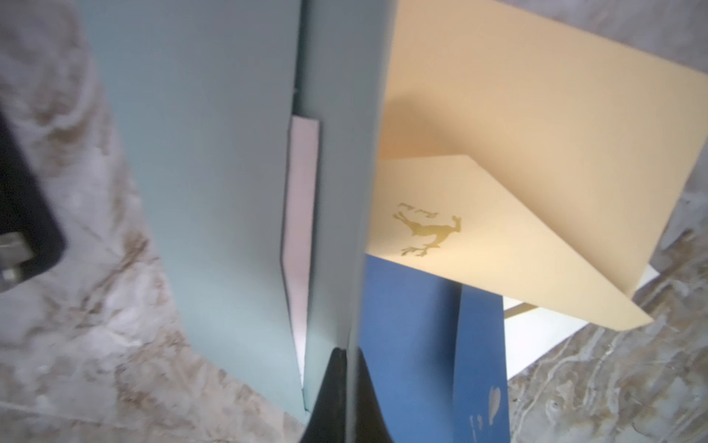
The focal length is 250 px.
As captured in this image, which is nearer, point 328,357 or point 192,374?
point 328,357

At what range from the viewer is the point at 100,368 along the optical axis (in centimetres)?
18.4

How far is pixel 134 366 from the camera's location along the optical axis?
0.181 meters

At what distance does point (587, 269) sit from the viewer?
0.091m

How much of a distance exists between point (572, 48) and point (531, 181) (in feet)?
0.170

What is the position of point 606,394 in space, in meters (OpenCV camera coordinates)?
(0.170, 0.107, 0.164)

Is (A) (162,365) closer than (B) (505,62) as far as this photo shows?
No

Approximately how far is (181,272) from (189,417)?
0.434 feet

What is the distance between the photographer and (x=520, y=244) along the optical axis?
3.51 inches

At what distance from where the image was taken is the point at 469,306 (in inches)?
4.91

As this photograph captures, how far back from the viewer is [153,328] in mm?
168

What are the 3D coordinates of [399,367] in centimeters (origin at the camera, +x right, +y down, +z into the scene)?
(3.1, 8.4, 15.2)

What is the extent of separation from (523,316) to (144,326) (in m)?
0.242

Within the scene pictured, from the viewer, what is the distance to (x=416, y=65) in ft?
0.349

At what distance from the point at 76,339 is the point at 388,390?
0.723ft

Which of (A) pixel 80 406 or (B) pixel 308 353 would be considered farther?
(A) pixel 80 406

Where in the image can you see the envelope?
[214,191]

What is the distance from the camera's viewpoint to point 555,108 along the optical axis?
107 millimetres
